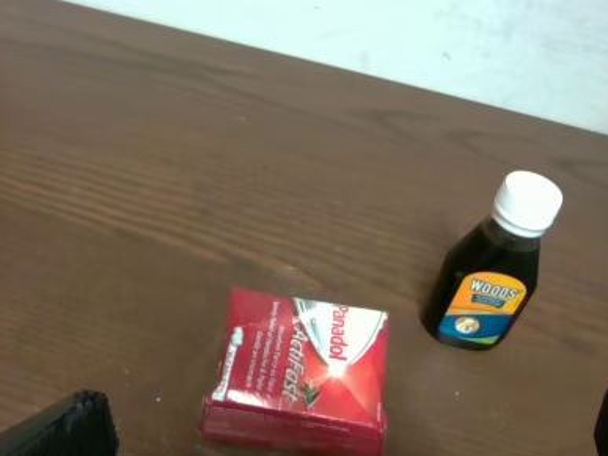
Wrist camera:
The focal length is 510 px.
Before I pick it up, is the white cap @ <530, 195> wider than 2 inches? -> no
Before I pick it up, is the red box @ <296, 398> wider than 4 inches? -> no
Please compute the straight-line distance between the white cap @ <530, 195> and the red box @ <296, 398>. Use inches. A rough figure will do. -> Around 6 inches.
